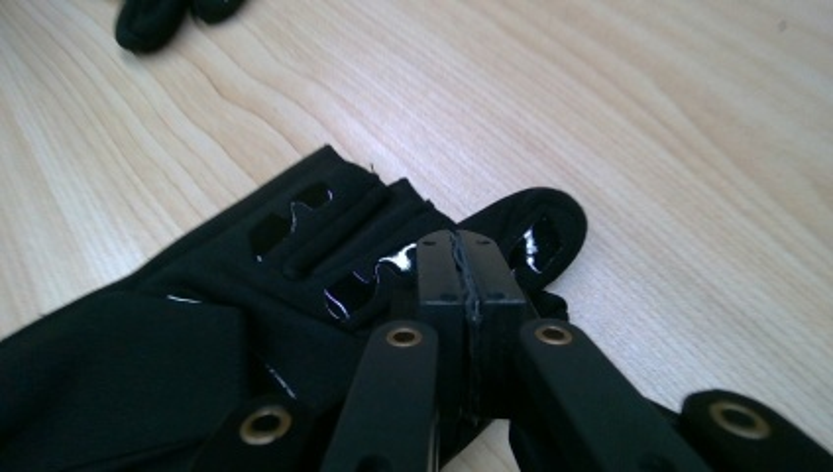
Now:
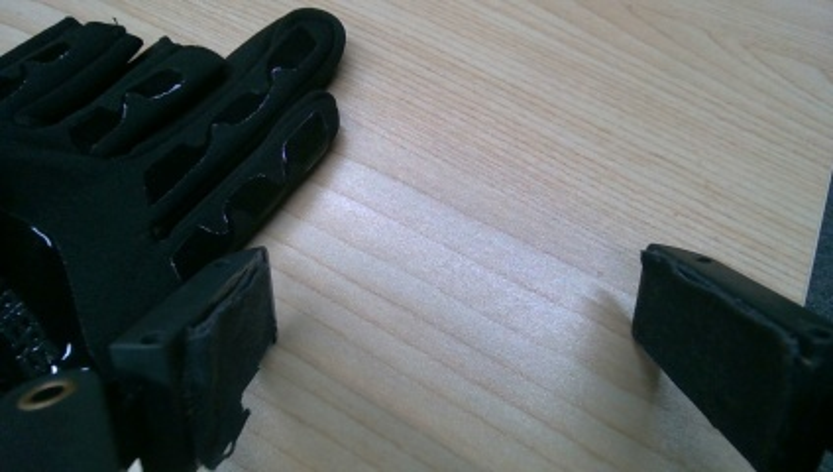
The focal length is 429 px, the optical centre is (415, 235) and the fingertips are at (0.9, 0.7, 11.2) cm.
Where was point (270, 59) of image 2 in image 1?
[512, 252]
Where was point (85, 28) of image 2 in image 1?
[343, 168]
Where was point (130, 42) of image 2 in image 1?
[382, 193]
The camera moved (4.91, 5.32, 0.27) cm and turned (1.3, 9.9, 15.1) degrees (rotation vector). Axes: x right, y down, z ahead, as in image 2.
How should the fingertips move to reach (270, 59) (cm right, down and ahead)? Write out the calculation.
In image 1: (512, 252)
Lens distortion: small
Corrected for the turn = (512, 252) rotated by (-1.3, -9.9, -15.1) degrees = (439, 245)
Parallax in y = 245 − 59 = 186 px
Pixels from centre = 245 − 235 = 10 px
Depth = (focal length × move down − pixels from centre × move ahead) ÷ parallax = (429 × 5.32 − 10 × 0.27) ÷ 186 = (2282.28 − 2.7) ÷ 186 = 2279.58 ÷ 186 = 12.3 cm
Right of the camera = (x − centre x) × depth ÷ focal length = (270 − 415) × 12.3 ÷ 429 = -4.2 cm
Down from the camera = (y − centre y) × depth ÷ focal length = (59 − 235) × 12.3 ÷ 429 = -5.0 cm
Offset = (right, down, depth) − fingertips = (-4.2, -5.0, 12.3) − (0.9, 0.7, 11.2) = (-5.1, -5.7, 1.1) cm
Would closing now pinch that exact spot? no
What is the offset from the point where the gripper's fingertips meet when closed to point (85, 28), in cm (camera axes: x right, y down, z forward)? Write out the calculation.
In image 1: (343, 168)
Lens distortion: small
Corrected for the turn = (343, 168) rotated by (-1.3, -9.9, -15.1) degrees = (250, 207)
Parallax in y = 207 − 28 = 179 px
Pixels from centre = 207 − 235 = -28 px
Depth = (focal length × move down − pixels from centre × move ahead) ÷ parallax = (429 × 5.32 − (-28) × 0.27) ÷ 179 = (2282.28 − (-7.56)) ÷ 179 = 2289.84 ÷ 179 = 12.8 cm
Right of the camera ≈ -10.0 cm
Down from the camera ≈ -6.2 cm
Offset = (right, down, depth) − fingertips = (-10.0, -6.2, 12.8) − (0.9, 0.7, 11.2) = (-10.9, -6.9, 1.6) cm
Would closing now pinch that exact spot? no
